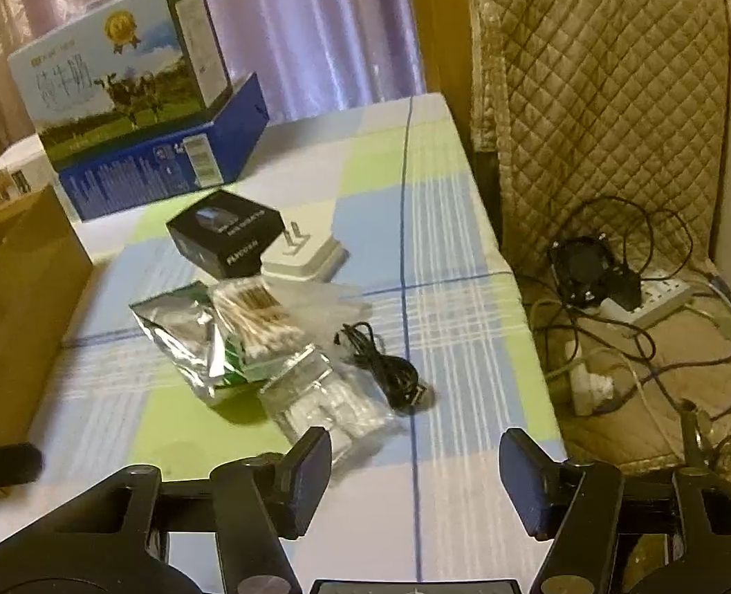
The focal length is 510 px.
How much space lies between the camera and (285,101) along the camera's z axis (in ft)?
5.33

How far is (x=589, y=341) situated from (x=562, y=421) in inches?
5.84

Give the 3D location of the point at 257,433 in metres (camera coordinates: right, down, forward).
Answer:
(-0.077, 0.096, 0.353)

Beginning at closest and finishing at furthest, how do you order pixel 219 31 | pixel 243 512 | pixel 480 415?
pixel 243 512 → pixel 480 415 → pixel 219 31

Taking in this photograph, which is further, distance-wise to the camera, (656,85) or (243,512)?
(656,85)

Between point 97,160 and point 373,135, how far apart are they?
1.300 ft

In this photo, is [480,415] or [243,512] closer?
[243,512]

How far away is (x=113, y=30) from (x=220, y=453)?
1.715ft

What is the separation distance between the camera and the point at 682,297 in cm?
73.5

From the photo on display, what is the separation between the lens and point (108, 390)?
0.43 m

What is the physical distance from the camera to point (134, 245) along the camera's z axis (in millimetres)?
618

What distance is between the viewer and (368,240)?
0.50m

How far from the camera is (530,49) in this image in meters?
0.65

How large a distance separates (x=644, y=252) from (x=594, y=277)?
10.9 centimetres

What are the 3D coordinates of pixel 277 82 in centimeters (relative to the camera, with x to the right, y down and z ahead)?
(-29.8, -70.2, 158.7)

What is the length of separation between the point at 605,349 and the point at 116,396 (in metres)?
0.65

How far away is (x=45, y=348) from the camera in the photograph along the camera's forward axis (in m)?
0.47

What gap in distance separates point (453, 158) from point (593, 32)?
312 mm

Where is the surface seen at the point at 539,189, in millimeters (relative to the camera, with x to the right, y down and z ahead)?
(269, -169, 764)

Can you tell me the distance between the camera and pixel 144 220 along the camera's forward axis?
661 millimetres

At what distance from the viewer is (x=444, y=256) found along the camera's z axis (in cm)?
45.5

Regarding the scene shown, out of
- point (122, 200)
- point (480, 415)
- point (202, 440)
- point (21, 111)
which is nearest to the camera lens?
point (480, 415)

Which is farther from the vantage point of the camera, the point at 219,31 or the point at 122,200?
the point at 219,31
